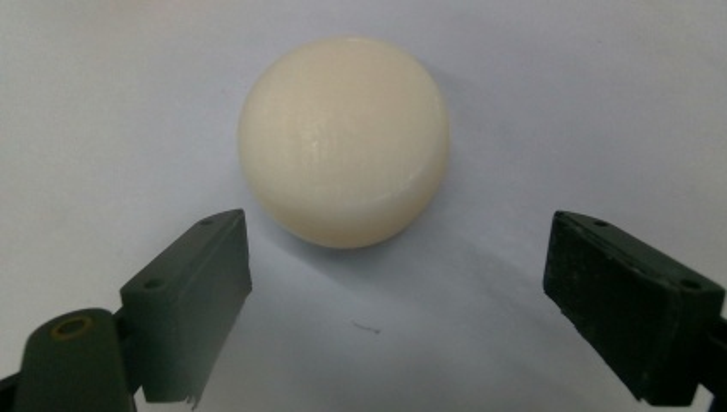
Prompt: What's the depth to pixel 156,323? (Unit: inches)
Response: 2.5 inches.

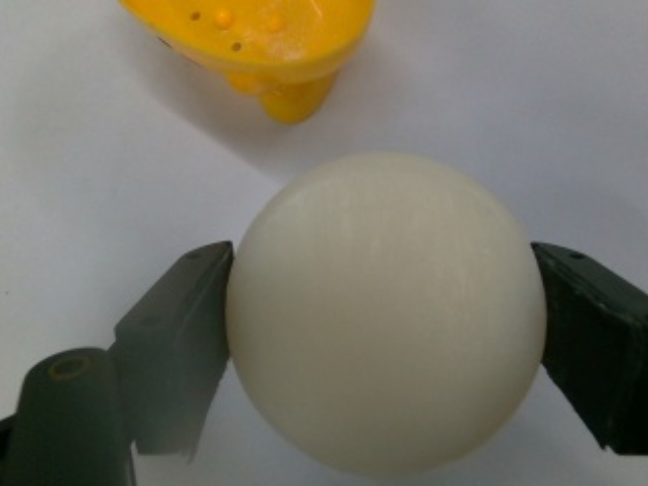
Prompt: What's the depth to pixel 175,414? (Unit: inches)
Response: 2.8 inches.

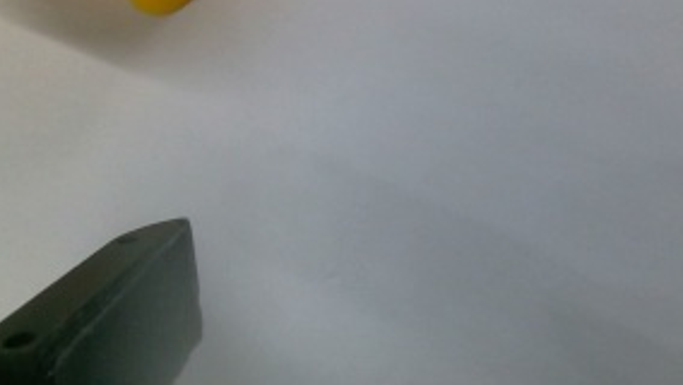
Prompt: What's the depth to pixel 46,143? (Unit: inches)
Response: 6.9 inches.

